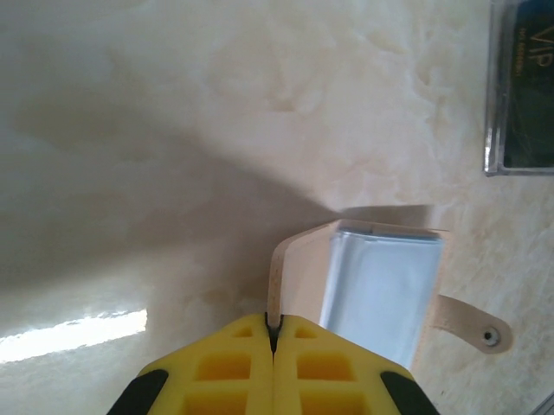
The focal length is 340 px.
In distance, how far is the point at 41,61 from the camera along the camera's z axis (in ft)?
0.28

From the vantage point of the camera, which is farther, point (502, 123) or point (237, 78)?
point (502, 123)

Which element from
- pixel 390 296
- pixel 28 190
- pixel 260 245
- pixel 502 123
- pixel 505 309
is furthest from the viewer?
pixel 505 309

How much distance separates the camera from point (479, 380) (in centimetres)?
32.3

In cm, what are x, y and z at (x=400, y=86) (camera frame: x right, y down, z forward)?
(6.1, -5.8, 15.9)

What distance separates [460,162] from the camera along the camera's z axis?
206 mm

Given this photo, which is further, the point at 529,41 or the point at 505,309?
the point at 505,309

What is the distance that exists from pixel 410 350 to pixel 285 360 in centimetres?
15.3

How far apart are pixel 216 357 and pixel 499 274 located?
295 millimetres

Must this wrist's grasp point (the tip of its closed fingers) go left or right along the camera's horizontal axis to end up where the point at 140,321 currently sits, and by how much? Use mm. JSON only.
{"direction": "left", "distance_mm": 45}

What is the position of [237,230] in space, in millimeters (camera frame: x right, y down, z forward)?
(-13, 8, 128)

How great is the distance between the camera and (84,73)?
0.09 metres

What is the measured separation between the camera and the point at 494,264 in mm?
274

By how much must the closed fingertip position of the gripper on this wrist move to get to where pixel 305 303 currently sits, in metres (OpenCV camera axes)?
(0.014, 0.006, 0.053)

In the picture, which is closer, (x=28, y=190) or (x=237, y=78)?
(x=28, y=190)

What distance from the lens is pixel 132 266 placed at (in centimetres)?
10.9

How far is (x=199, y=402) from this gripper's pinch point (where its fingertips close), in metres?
0.04

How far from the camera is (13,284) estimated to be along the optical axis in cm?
9.2

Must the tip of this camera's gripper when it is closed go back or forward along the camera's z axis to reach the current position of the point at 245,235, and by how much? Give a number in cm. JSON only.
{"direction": "forward", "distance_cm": 3.7}

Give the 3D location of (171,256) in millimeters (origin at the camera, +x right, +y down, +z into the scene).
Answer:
(-34, 16, 116)

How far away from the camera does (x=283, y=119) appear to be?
0.418ft

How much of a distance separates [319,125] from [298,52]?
0.03m

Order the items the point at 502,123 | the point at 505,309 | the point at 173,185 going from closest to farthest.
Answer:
1. the point at 173,185
2. the point at 502,123
3. the point at 505,309

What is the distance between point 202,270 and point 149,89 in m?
0.06

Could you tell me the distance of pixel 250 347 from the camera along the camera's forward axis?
7.2 cm

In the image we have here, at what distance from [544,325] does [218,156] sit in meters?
0.48

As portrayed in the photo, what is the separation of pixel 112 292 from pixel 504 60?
0.23m
